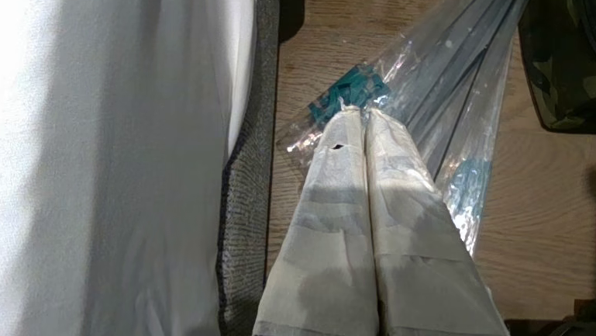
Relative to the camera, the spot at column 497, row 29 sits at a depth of sixty-seven centimetres.
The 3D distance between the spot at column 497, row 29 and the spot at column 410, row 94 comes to sixteen centimetres.
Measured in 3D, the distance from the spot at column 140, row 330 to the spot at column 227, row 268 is sixteen centimetres.
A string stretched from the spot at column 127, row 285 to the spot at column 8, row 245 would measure six centimetres.
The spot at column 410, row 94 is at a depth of sixty-four centimetres.
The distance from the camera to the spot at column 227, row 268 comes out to thirty-six centimetres.
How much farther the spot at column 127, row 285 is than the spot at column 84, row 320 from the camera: three centimetres.
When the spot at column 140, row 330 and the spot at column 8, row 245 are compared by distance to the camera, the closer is the spot at column 8, row 245.
